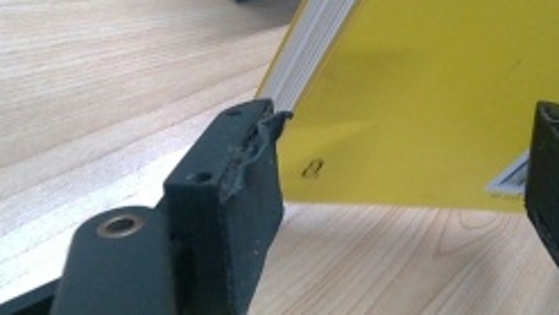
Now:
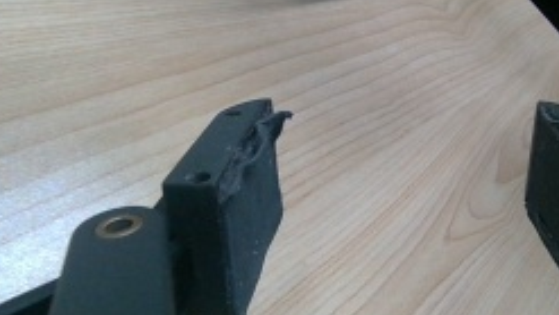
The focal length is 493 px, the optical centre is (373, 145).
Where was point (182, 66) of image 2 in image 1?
[152, 104]
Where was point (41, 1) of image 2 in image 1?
[5, 53]
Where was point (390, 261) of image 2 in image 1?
[377, 284]
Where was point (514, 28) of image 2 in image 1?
hidden
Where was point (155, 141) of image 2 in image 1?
[126, 184]
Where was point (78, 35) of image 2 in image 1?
[43, 83]
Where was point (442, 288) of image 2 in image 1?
[434, 306]
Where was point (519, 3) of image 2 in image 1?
hidden
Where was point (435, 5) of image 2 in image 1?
hidden
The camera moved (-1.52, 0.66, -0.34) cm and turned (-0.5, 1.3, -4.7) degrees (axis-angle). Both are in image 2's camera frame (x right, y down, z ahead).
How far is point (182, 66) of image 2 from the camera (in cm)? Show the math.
In image 1: (152, 104)
Lens distortion: small
With the camera's turn undone = (152, 104) rotated by (0.5, -1.3, 4.7) degrees = (143, 81)
Parallax in x = 143 - 182 = -39 px
Pixels from centre = 143 - 373 = -230 px
Depth = (focal length · move right - pixels from centre · move ahead) / parallax = (493 · (-1.52) - (-230) · (-0.34)) / (-39) = (-749.36 - 78.2) / (-39) = -827.56 / (-39) = 21.2 cm
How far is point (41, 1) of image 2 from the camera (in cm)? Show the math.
In image 1: (5, 53)
Lens distortion: small
With the camera's turn undone = (5, 53) rotated by (0.5, -1.3, 4.7) degrees = (-4, 16)
Parallax in x = -4 - 41 = -45 px
Pixels from centre = -4 - 373 = -377 px
Depth = (focal length · move right - pixels from centre · move ahead) / parallax = (493 · (-1.52) - (-377) · (-0.34)) / (-45) = (-749.36 - 128.18) / (-45) = -877.54 / (-45) = 19.5 cm
